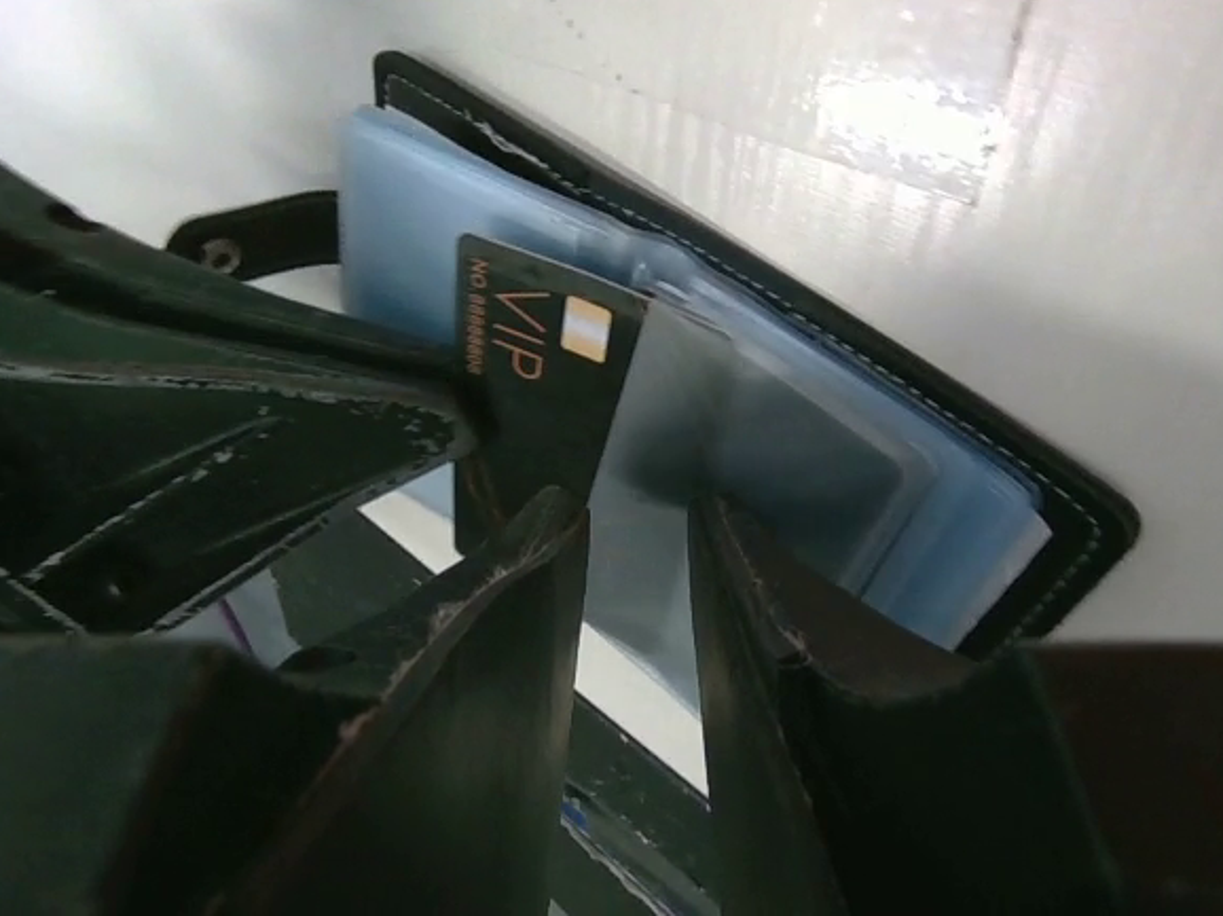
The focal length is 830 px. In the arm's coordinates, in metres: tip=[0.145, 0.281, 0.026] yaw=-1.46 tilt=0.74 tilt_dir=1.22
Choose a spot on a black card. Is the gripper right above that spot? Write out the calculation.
Black card: pixel (546, 333)
Where the gripper would land: (666, 484)
Error right in the image ≈ -0.024 m
Error up in the image ≈ 0.026 m
Image right, in the arm's axes = (cos(yaw), sin(yaw)) = (cos(-1.46), sin(-1.46)) = (0.111, -0.994)
Image up, in the arm's axes = (-sin(yaw), cos(yaw)) = (0.994, 0.111)
Move = error right × image right + error up × image up = -0.024 × (0.111, -0.994) + 0.026 × (0.994, 0.111) = (0.023, 0.027) m
Target = tip + move = (0.145, 0.281) + (0.023, 0.027) = (0.168, 0.308) m
Distance to move = √(0.023² + 0.027²) = 0.035 m
Lined up (within 0.02 m)? 0.035 ≥ 0.02, so no
